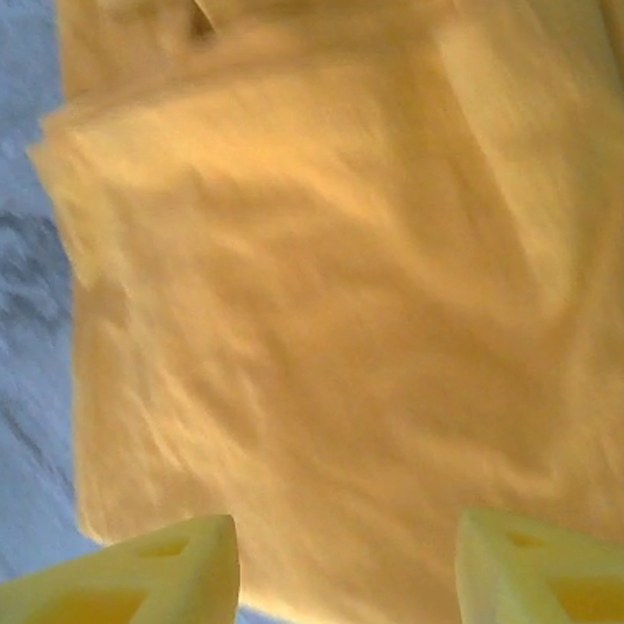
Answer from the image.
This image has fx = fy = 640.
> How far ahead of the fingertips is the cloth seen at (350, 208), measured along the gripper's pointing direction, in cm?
10.8 centimeters.
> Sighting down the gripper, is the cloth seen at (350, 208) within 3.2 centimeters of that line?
Yes.
